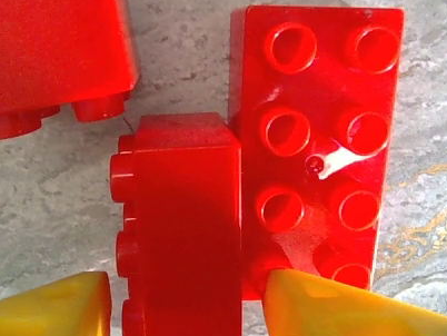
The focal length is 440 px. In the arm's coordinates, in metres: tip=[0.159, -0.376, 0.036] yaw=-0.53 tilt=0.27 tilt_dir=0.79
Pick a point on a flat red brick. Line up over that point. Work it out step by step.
Flat red brick: at (322, 140)
Spot straight below the gripper: (188, 293)
Offset right in the picture ≈ 0.028 m
Offset up in the picture ≈ 0.031 m
Picture right, in the arm's axes = (cos(yaw), sin(yaw)) = (cos(-0.53), sin(-0.53)) = (0.863, -0.506)
Picture up, in the arm's axes = (-sin(yaw), cos(yaw)) = (0.506, 0.863)
Move = offset right * picture right + offset up * picture up = 0.028 * (0.863, -0.506) + 0.031 * (0.506, 0.863) = (0.040, 0.013) m
Target = tip + move = (0.159, -0.376) + (0.040, 0.013) = (0.199, -0.363) m
Distance to move = sqrt(0.040^2 + 0.013^2) = 0.042 m
Lined up already (within 0.02 m)? 0.042 >= 0.02, so no
